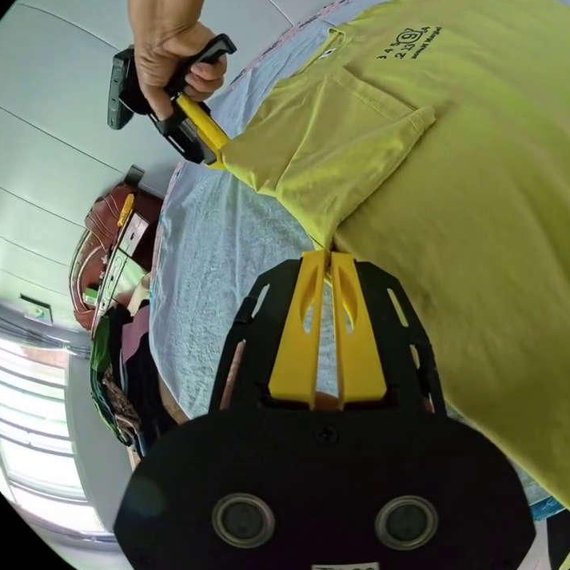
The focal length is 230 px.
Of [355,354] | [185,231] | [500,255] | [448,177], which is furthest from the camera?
[185,231]

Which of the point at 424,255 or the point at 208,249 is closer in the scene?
the point at 424,255

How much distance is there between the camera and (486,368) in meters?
0.09

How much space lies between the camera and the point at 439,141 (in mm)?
127

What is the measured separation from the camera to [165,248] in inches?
18.35

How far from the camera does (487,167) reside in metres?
0.10

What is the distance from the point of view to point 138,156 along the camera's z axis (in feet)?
3.20

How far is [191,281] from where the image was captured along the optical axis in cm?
36.4

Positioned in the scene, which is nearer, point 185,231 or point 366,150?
point 366,150

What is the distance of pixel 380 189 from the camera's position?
16.2 cm

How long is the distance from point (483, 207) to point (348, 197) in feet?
0.35

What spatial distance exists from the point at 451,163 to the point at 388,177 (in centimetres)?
5.4

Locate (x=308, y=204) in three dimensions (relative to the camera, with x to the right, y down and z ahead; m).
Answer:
(0.020, -0.075, 0.201)

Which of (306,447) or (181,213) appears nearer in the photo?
(306,447)

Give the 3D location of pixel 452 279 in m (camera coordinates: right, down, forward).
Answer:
(0.101, -0.001, 0.113)

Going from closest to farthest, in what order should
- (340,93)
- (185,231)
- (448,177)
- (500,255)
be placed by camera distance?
(500,255)
(448,177)
(340,93)
(185,231)

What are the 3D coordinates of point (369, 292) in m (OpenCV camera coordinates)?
(0.036, 0.004, 0.091)

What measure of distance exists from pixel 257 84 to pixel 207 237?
1.553 feet

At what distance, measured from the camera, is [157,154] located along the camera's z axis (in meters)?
1.00

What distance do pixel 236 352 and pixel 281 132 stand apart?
0.30 m

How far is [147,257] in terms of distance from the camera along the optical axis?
4.348 feet

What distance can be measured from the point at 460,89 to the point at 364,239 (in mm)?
178

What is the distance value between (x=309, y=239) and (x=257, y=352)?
15.0 centimetres
